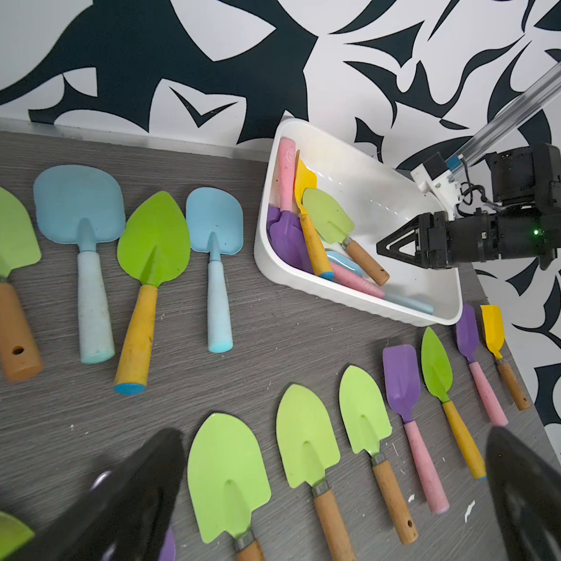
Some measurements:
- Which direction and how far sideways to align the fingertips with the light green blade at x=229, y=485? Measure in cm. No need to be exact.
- Left: 10 cm
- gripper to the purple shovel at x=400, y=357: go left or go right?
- Right
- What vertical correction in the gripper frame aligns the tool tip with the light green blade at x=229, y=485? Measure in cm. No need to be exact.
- Down: 23 cm
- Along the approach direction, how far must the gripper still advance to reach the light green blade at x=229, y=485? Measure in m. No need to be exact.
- Around 0.12 m
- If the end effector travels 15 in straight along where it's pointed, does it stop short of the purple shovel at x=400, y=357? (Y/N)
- N
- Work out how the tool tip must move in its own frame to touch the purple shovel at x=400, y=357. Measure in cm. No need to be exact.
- Right: 11 cm / down: 23 cm / forward: 30 cm
